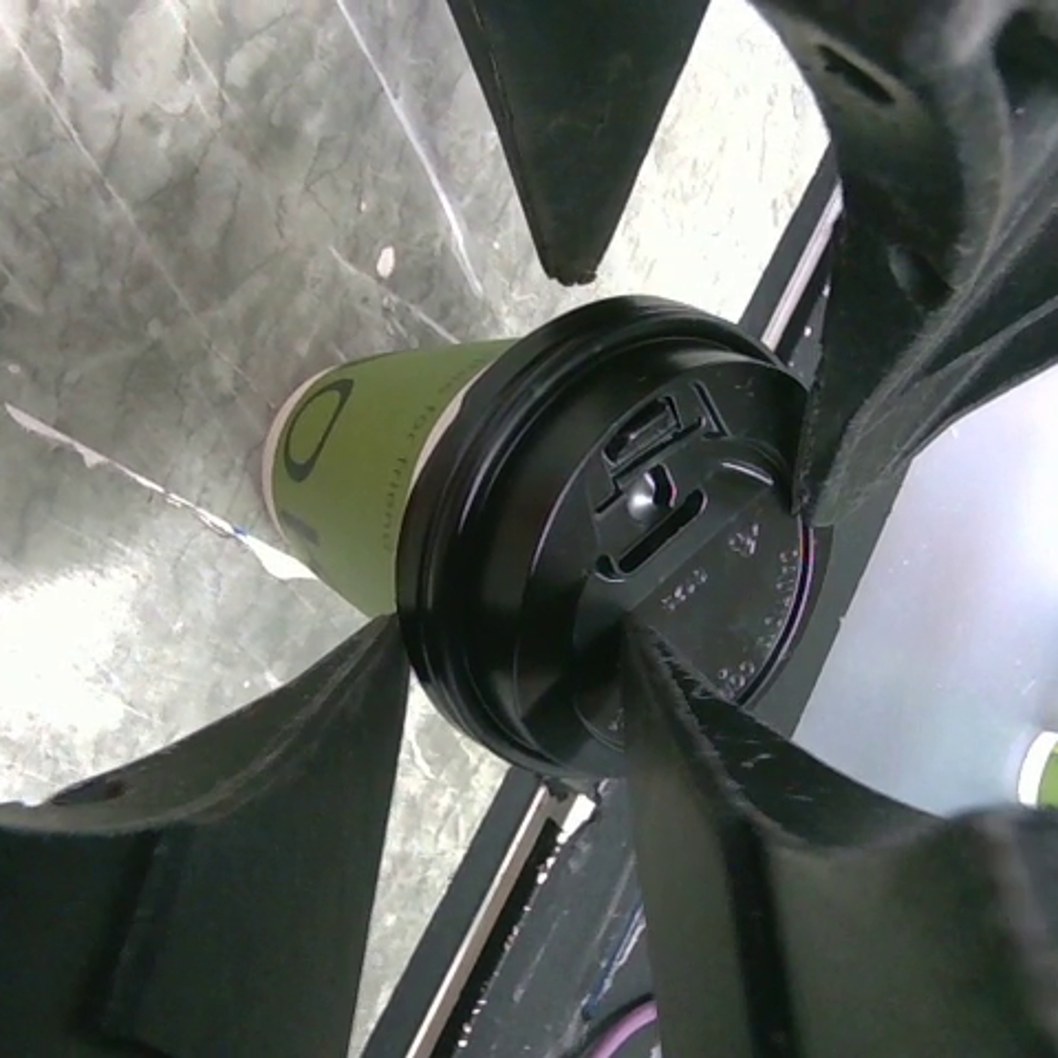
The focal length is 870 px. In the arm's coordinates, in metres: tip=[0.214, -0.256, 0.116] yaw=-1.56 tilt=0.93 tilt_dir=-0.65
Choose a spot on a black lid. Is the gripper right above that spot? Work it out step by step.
Black lid: pixel (607, 479)
Where the gripper would land: (513, 636)
Gap right in the image: about 0.003 m
Gap up in the image: about 0.029 m
Image right, in the arm's axes = (cos(yaw), sin(yaw)) = (cos(-1.56), sin(-1.56)) = (0.011, -1.000)
Image up, in the arm's axes = (-sin(yaw), cos(yaw)) = (1.000, 0.011)
Move = gap right * image right + gap up * image up = 0.003 * (0.011, -1.000) + 0.029 * (1.000, 0.011) = (0.029, -0.003) m
Goal = tip + move = (0.214, -0.256) + (0.029, -0.003) = (0.243, -0.259) m
Distance to move = sqrt(0.029^2 + (-0.003)^2) = 0.029 m
Lined up (within 0.02 m)? 0.029 >= 0.02, so no
